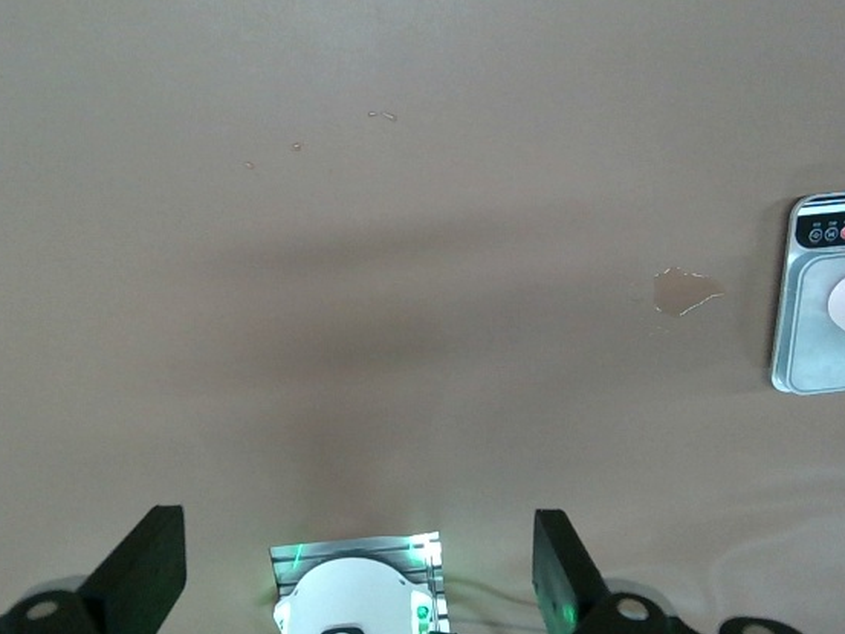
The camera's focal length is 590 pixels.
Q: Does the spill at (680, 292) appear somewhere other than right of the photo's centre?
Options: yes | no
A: no
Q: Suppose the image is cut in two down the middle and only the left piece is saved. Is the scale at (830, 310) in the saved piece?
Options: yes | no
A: no
